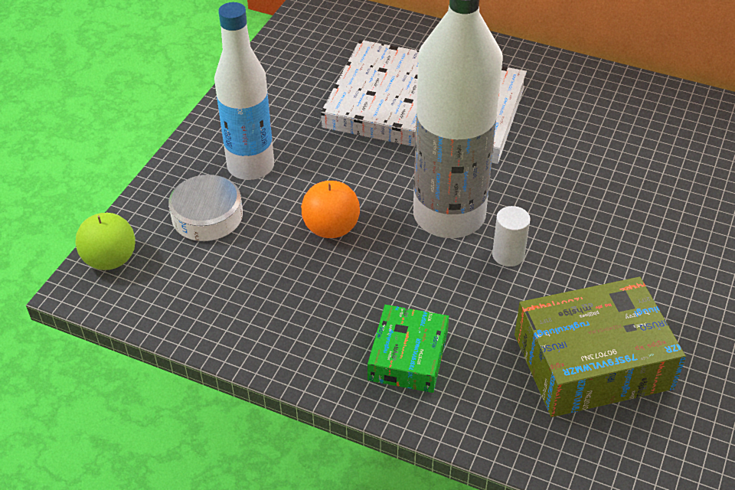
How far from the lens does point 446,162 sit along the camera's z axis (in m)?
1.158

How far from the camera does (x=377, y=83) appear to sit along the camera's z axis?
140.1 centimetres

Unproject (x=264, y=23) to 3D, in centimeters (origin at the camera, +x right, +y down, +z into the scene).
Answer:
(-25.1, -53.9, 256.8)

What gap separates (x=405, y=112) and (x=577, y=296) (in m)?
0.378

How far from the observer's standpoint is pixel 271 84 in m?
1.443

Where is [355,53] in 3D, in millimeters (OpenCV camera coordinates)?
(-16, -263, 1445)

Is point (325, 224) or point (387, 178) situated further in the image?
point (387, 178)

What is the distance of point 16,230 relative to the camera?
2.103 m

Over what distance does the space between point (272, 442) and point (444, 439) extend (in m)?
0.758

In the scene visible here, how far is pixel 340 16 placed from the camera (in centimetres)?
154.9

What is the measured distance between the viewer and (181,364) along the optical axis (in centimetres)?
112.8

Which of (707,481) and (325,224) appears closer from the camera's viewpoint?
(707,481)

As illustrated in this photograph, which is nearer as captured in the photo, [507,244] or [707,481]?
[707,481]

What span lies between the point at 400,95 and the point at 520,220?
29.4 cm

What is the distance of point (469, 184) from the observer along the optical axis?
46.65 inches

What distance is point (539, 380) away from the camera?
1090 millimetres

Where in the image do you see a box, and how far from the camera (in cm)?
(598, 346), 106.4 cm

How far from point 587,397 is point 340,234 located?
342 mm
